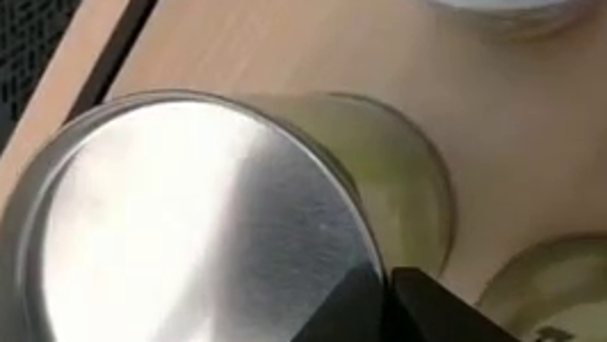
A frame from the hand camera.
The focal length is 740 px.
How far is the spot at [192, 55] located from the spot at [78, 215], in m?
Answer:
approx 0.091 m
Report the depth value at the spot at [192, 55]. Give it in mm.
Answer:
210 mm from the camera.
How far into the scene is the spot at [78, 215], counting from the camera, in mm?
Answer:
Roughly 129 mm.
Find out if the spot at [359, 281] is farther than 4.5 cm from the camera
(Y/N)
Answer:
Y
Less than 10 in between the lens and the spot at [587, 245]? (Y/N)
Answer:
Y
